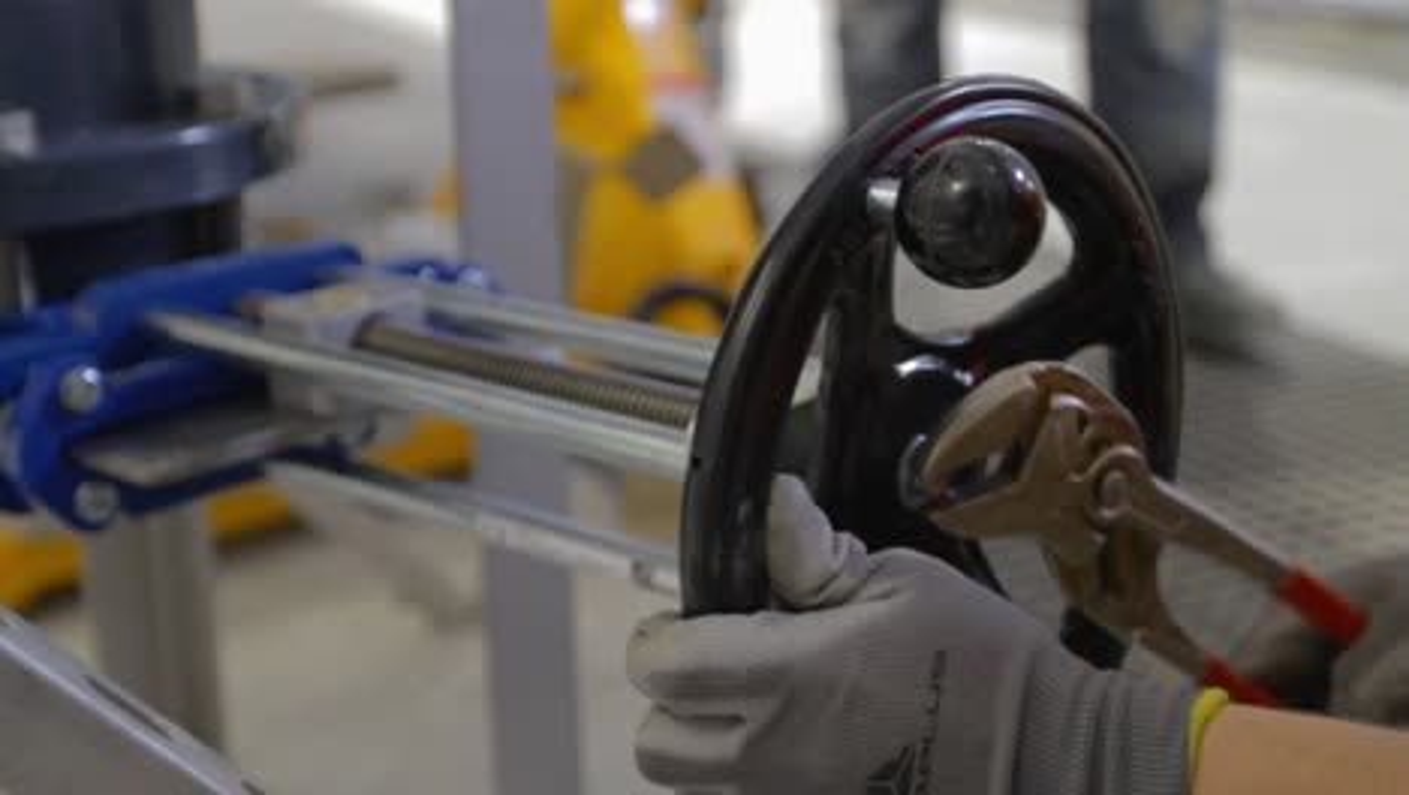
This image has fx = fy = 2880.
**Give your best guess for how wide the orange rubber grip seen at (1323, 606) is.**
0.02m wide.

**Judging by the image, how wide do you think the valve handwheel seen at (898, 374) is?**
Somewhere near 0.22m.

**If I'm looking through this camera, how far away is the valve handwheel seen at (898, 374)?**
I'd say 1.10m.

**Check whether the width of the threaded rod is under 0.03m. (Y/N)**
Y

